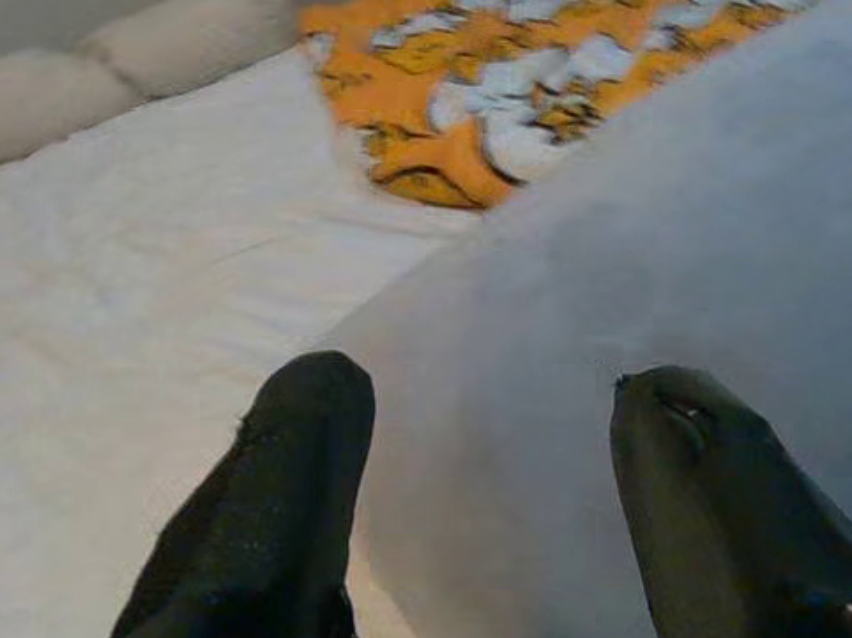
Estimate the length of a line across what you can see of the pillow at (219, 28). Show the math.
Real span ≈ 26.1 cm
Opposite edges: (115, 70), (290, 0)
Apparent span = √((290 - 115)² + (70 - 0)²) = 188 px
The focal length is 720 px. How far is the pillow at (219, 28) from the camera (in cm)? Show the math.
Depth = focal length × real span / apparent span = 720 × 26.1 / 188 = 100.0 cm
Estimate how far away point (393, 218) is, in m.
0.560
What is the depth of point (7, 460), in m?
0.460
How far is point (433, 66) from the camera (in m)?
0.766
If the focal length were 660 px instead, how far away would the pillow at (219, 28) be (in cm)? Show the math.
Depth = focal length × real span / apparent span = 660 × 26.1 / 188 = 91.6 cm
